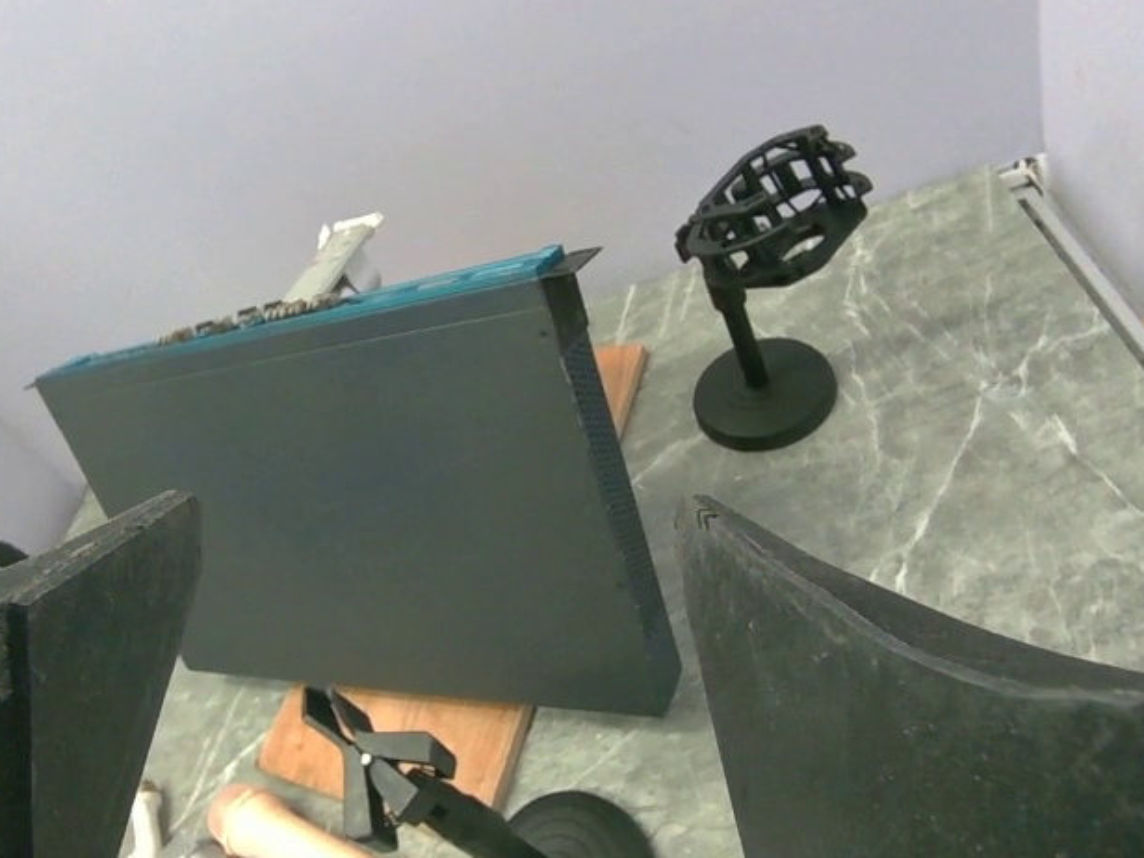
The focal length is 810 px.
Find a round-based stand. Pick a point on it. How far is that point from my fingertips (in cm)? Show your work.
Where the fingertips would meet: pixel (433, 510), depth ≈ 14.9 cm
Round-based stand: pixel (753, 420), depth ≈ 62.4 cm
Ahead = object depth - fingertip depth = 62.4 - 14.9 = 47.5 cm
Right of the fingertips ≈ 23.0 cm
Down from the fingertips ≈ -0.9 cm
Straight-line distance = √(ahead² + right² + down²) = √(47.5² + 23.0² + (-0.9)²) = 52.8 cm
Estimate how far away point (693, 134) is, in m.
0.71
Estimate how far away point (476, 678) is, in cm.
55.1
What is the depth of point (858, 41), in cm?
64.1
